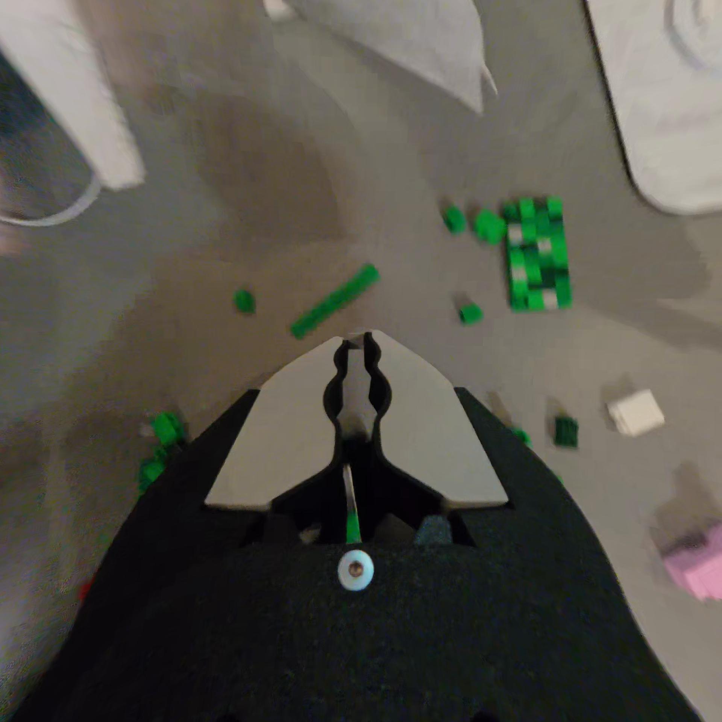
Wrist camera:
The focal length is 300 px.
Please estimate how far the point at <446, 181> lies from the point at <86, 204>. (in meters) ~0.240 m.
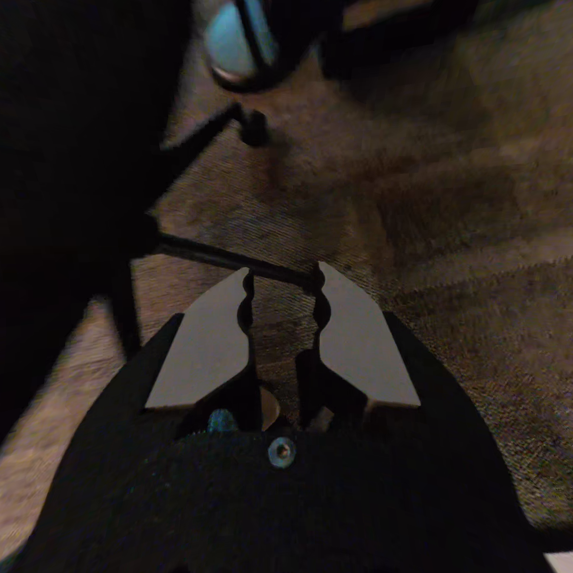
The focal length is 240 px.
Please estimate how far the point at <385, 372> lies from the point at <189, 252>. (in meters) ~0.362 m.
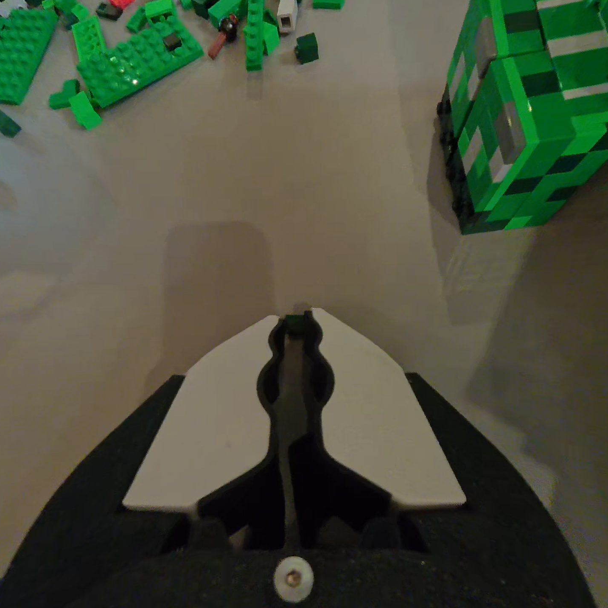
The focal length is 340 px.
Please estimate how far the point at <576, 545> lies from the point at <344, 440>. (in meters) ~0.101 m.
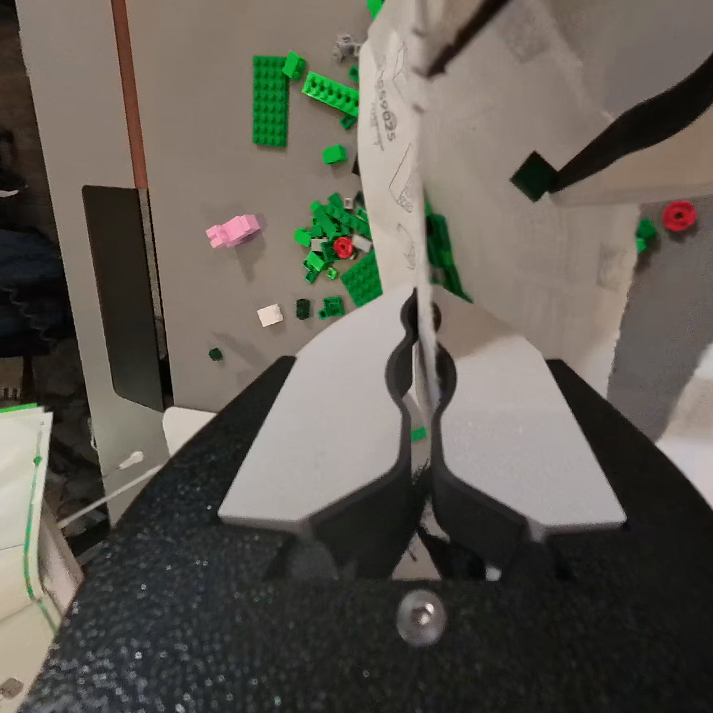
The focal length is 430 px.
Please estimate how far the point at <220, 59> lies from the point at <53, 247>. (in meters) ~1.954 m.
